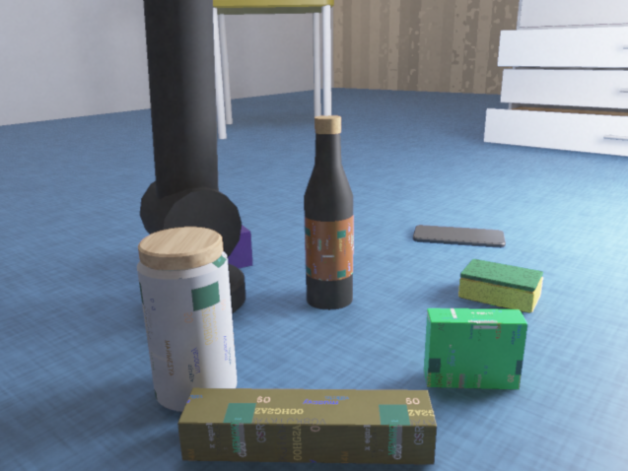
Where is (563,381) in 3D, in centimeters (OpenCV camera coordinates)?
(23.9, 14.0, 51.0)

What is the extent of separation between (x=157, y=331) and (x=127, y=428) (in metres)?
0.091

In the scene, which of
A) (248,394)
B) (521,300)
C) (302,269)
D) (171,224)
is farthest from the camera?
(302,269)

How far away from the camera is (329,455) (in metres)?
0.413

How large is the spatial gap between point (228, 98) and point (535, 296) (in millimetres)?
1817

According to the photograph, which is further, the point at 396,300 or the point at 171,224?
the point at 396,300

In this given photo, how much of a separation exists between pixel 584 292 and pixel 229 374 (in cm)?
47.8

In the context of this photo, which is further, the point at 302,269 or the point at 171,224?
the point at 302,269

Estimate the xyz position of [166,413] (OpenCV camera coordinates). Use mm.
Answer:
(-133, 160, 477)

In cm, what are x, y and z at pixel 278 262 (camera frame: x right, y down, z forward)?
(-5.4, 4.1, 80.4)

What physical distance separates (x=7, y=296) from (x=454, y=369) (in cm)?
58.5

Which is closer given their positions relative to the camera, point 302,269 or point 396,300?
point 396,300

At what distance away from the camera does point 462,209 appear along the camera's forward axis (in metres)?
1.042

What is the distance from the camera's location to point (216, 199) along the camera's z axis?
60.0 cm

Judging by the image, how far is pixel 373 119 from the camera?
2.297 m

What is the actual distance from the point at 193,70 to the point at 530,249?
0.576 meters

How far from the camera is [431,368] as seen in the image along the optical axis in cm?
49.8

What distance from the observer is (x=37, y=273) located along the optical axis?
2.567 ft

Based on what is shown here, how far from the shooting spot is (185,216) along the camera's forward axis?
0.587 metres

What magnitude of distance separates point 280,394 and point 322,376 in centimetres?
9.3

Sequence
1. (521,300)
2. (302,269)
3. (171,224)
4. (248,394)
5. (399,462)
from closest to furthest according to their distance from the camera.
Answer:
(399,462) → (248,394) → (171,224) → (521,300) → (302,269)

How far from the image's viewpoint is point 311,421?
1.338 ft

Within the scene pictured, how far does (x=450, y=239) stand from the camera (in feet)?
2.820
